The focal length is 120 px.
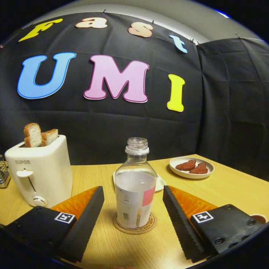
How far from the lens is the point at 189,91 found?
2.750ft

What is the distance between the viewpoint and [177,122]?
0.799 metres

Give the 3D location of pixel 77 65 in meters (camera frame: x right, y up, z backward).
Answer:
(-0.281, 0.398, -0.466)

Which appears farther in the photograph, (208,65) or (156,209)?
(208,65)

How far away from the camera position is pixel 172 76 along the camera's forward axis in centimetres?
74.2

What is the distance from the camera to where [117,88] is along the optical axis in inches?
22.68

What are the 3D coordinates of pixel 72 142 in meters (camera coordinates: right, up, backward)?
(-0.285, -0.041, -0.506)

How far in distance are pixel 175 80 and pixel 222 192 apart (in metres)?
0.809

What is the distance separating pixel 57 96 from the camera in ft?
1.474

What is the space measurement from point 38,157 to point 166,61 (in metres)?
0.940

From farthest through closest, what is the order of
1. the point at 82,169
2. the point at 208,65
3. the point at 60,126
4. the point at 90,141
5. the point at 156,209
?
the point at 208,65, the point at 90,141, the point at 60,126, the point at 82,169, the point at 156,209

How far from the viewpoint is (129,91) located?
1.999 feet

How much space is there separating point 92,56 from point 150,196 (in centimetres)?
70.9

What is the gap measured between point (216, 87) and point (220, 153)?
26.94 inches

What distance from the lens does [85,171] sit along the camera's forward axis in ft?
1.360

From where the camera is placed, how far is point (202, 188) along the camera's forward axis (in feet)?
1.040

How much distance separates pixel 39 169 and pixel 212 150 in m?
1.148

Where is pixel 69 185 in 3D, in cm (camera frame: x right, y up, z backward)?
(-16.6, -14.5, -25.3)

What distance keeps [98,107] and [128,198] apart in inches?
19.62

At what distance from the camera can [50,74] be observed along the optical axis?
0.409 metres

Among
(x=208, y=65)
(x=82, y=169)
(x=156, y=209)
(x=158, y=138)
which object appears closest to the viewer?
(x=156, y=209)

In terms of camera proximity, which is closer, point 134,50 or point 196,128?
point 134,50

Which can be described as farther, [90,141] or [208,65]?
[208,65]
